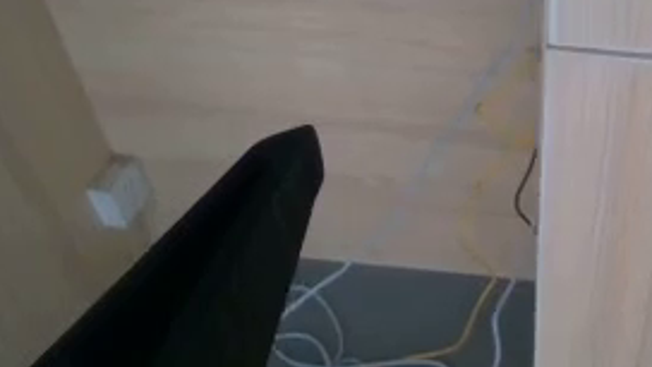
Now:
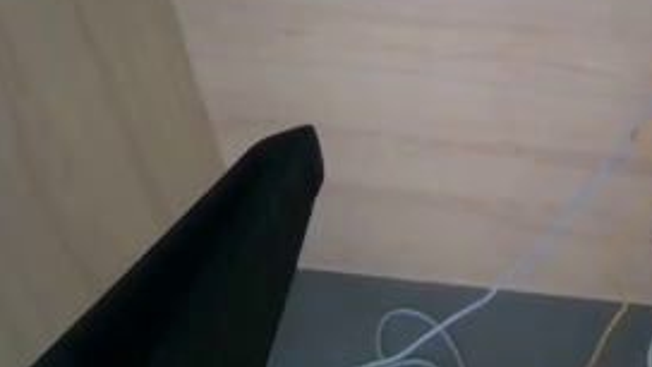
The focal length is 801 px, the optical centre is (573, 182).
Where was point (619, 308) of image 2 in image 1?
[487, 281]
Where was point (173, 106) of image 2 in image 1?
[43, 84]
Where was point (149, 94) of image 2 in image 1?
[14, 72]
